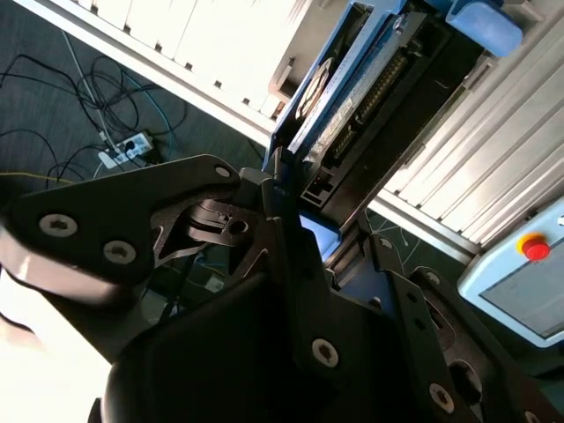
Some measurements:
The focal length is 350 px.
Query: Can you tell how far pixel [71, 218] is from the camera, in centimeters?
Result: around 7.1 centimeters
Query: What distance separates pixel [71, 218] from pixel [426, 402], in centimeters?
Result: around 8.0 centimeters
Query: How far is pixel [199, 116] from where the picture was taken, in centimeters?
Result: around 134.7 centimeters
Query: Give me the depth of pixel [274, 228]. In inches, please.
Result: around 3.8 inches
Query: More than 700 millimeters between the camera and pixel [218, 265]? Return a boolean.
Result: true
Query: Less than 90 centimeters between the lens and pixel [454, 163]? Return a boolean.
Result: true
